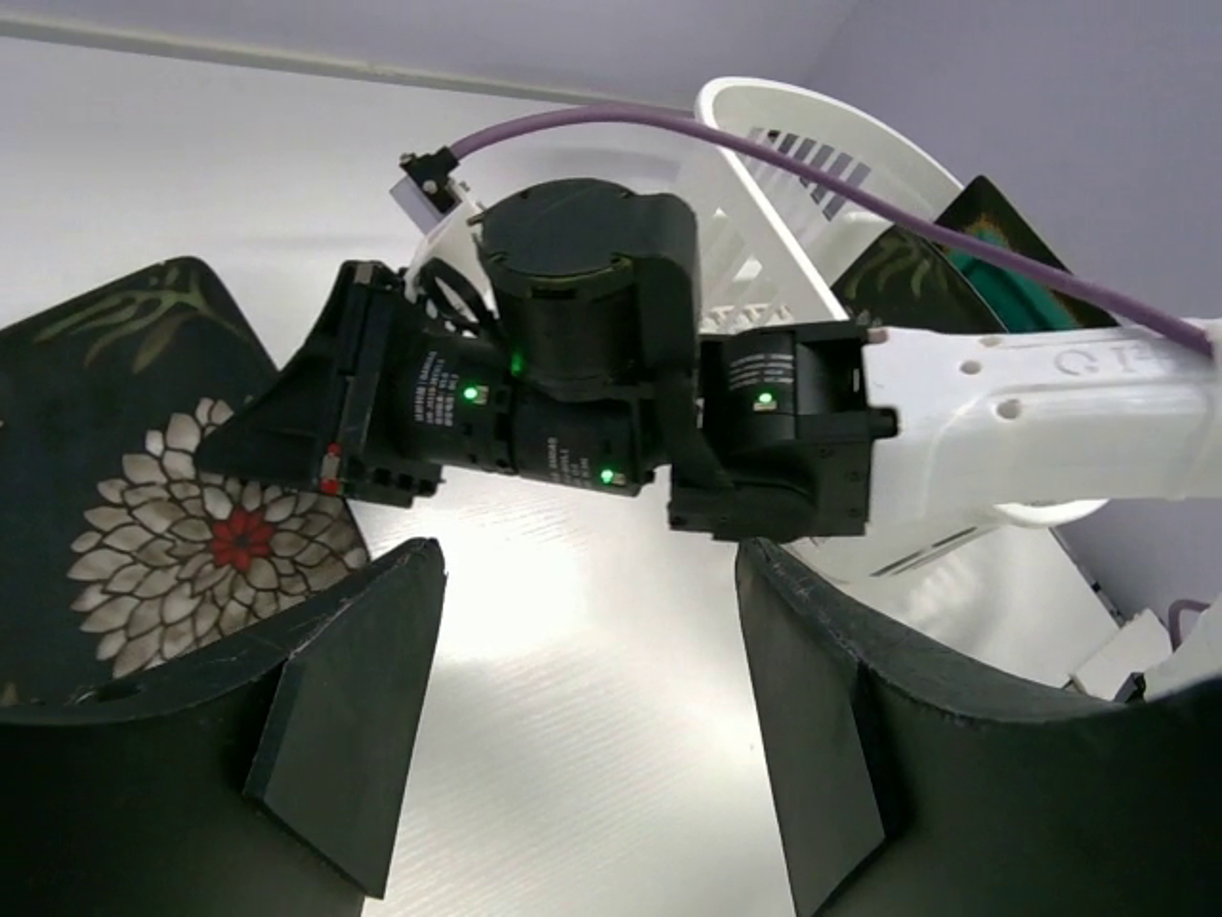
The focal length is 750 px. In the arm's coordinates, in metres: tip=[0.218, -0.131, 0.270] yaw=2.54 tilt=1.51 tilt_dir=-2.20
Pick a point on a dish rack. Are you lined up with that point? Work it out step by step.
Dish rack: at (778, 237)
Spot straight below the gripper: (350, 801)
Gap right in the image ≈ 0.173 m
Gap up in the image ≈ 0.320 m
Image right, in the arm's axes = (cos(yaw), sin(yaw)) = (cos(2.54), sin(2.54)) = (-0.824, 0.566)
Image up, in the arm's axes = (-sin(yaw), cos(yaw)) = (-0.566, -0.824)
Move = gap right * image right + gap up * image up = 0.173 * (-0.824, 0.566) + 0.320 * (-0.566, -0.824) = (-0.324, -0.166) m
Goal = tip + move = (0.218, -0.131) + (-0.324, -0.166) = (-0.106, -0.297) m
Length of the move = sqrt((-0.324)^2 + (-0.166)^2) = 0.364 m
Lined up (within 0.02 m)? 0.364 >= 0.02, so no
